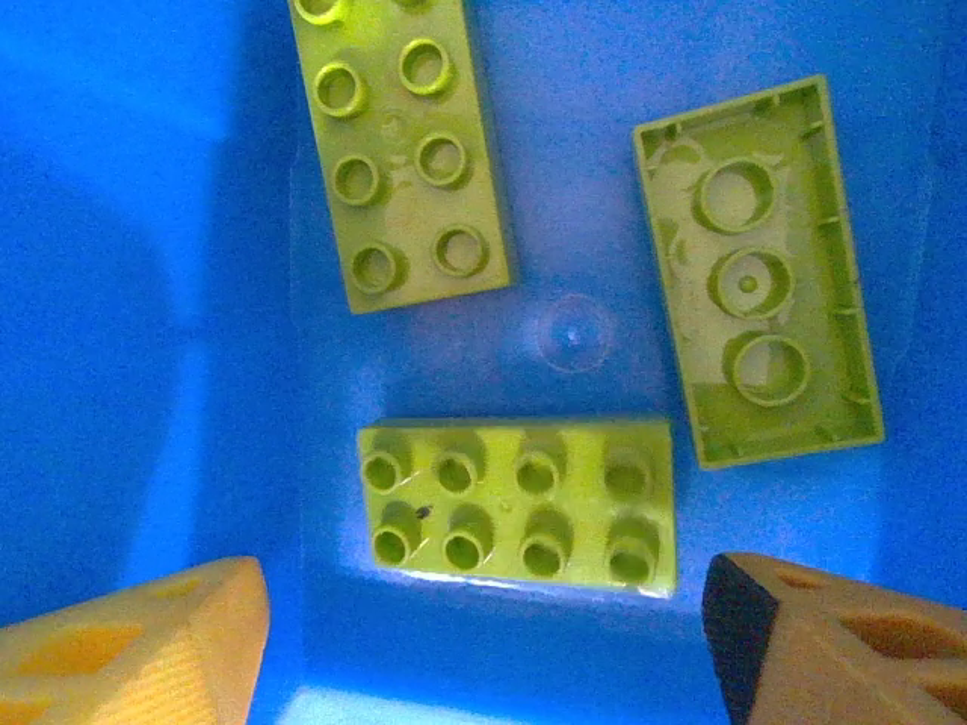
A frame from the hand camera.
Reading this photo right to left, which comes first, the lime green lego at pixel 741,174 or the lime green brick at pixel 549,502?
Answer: the lime green lego
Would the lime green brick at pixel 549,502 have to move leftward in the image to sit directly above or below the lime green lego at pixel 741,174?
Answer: no
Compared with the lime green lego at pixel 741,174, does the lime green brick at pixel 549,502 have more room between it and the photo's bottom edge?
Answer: no
